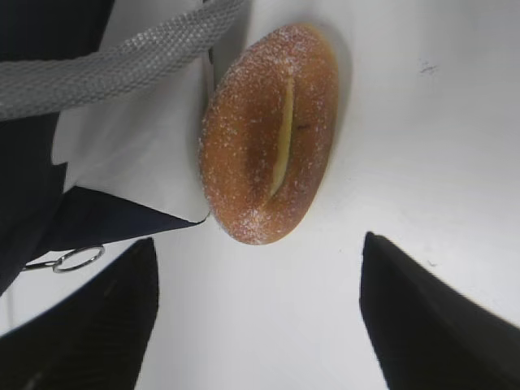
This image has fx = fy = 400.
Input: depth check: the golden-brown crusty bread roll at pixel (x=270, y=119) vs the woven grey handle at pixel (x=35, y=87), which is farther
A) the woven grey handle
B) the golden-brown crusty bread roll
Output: B
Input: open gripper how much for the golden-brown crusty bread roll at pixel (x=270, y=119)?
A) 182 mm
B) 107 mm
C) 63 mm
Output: C
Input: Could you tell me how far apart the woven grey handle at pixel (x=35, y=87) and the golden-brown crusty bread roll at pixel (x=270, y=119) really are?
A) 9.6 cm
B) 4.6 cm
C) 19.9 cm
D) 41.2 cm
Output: A
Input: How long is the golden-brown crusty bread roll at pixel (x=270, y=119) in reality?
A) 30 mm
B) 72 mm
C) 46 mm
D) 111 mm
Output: D
